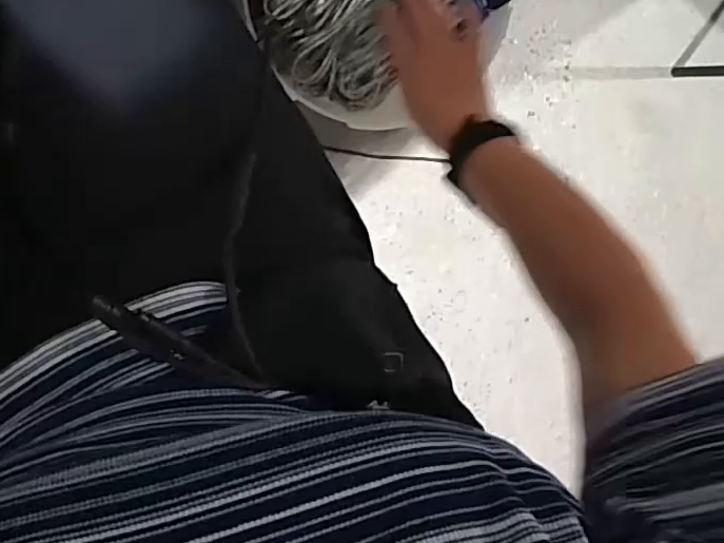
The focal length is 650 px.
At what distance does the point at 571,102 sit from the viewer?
111.3 cm

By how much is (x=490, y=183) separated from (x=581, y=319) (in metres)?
0.14

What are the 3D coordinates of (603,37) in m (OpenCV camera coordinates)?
(0.460, -0.421, 1.099)

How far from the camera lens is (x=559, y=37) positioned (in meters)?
1.06

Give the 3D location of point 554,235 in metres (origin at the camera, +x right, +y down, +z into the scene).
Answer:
(0.129, -0.021, 0.422)

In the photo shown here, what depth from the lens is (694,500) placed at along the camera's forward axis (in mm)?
234

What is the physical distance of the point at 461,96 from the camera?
1.760 ft

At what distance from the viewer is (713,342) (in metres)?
1.58

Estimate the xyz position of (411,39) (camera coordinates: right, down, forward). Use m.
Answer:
(0.044, -0.197, 0.531)

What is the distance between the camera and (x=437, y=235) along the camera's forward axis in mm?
1130

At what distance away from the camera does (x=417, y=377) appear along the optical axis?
1.308ft

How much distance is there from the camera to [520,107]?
3.565 ft

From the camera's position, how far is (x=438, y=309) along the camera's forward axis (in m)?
1.21
